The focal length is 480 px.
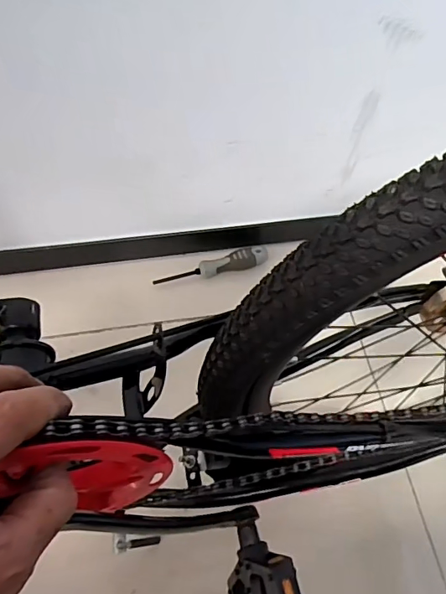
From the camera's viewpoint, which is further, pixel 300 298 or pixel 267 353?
pixel 267 353

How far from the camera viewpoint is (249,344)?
293 mm

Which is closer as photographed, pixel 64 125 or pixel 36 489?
pixel 36 489

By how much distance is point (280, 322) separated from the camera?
272mm

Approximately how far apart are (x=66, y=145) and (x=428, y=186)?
61.1cm

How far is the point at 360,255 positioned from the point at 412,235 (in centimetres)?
2.6

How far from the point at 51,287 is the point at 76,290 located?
4.6cm

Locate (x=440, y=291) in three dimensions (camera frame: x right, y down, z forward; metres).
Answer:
(0.206, -0.005, 0.440)

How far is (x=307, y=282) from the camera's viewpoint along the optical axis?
0.841 ft

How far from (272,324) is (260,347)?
1.9 cm

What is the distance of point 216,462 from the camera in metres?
0.504

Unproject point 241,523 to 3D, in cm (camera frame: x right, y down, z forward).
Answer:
(1.4, 16.1, 34.3)

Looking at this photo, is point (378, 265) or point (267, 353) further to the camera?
point (267, 353)

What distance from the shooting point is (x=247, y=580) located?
324 mm

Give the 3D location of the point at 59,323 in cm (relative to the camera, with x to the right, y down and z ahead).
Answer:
(-21.6, 3.5, 65.1)

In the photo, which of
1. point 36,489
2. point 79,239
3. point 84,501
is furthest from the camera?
point 79,239

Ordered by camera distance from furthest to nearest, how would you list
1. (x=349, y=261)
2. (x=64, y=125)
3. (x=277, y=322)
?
(x=64, y=125) > (x=277, y=322) > (x=349, y=261)

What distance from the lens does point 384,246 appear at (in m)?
0.232

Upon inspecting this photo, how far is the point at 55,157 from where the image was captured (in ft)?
2.336

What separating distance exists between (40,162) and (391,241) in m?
0.609

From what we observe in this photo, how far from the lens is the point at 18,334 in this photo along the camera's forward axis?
1.068 feet

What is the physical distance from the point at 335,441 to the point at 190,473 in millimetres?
204

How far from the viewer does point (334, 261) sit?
247 millimetres
